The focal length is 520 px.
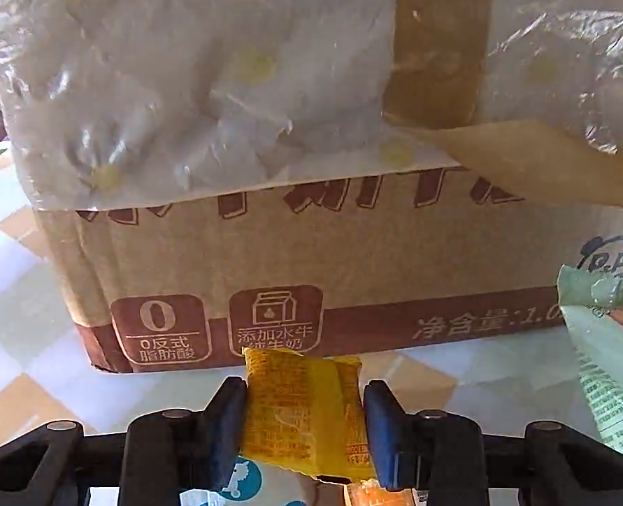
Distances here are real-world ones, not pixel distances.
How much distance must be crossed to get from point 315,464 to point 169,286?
86 millimetres

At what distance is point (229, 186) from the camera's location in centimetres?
14.9

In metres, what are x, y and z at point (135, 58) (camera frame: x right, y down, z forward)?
(-0.044, -0.050, 0.121)

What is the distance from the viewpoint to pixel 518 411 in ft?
0.70

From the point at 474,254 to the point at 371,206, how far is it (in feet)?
0.17

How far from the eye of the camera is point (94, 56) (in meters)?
0.12

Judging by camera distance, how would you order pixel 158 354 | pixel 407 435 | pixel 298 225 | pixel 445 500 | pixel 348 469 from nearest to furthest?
1. pixel 445 500
2. pixel 407 435
3. pixel 348 469
4. pixel 298 225
5. pixel 158 354

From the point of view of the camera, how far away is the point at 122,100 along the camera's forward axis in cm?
12.8

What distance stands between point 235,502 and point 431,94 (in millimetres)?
135

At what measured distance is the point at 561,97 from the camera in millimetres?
149

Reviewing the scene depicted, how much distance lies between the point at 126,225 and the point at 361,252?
80mm

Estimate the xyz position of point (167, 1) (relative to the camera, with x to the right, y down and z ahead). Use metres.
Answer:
(-0.035, -0.061, 0.113)

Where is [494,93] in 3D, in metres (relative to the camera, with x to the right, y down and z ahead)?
(0.055, -0.048, 0.144)

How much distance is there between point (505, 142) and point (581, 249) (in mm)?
101

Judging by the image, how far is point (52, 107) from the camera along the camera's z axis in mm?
125

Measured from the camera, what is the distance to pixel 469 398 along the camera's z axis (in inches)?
8.59

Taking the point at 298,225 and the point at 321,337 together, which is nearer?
the point at 298,225

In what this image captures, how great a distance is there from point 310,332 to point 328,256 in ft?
0.14

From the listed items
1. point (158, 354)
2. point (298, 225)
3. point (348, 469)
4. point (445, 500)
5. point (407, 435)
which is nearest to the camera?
point (445, 500)

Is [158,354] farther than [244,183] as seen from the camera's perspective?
Yes

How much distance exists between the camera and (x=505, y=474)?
9.0 cm

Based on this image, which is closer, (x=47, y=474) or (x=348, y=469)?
(x=47, y=474)

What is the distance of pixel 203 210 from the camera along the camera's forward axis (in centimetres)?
15.9
